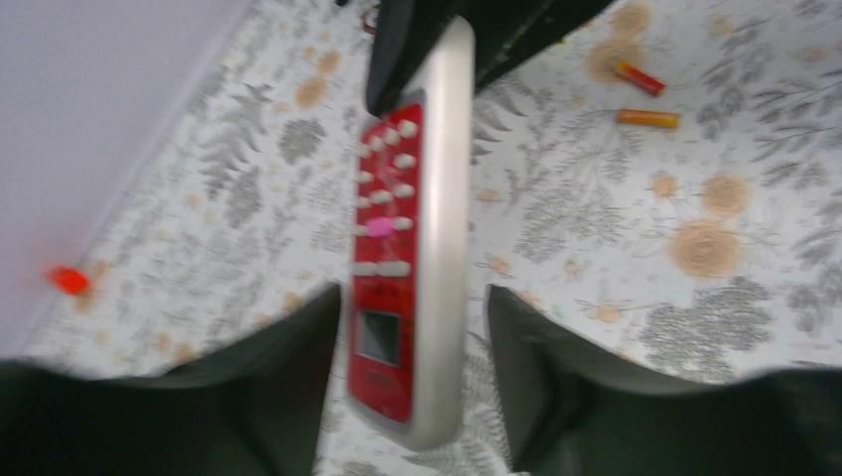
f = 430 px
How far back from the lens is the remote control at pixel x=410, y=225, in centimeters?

12.4

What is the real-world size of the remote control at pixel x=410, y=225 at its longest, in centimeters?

10.9

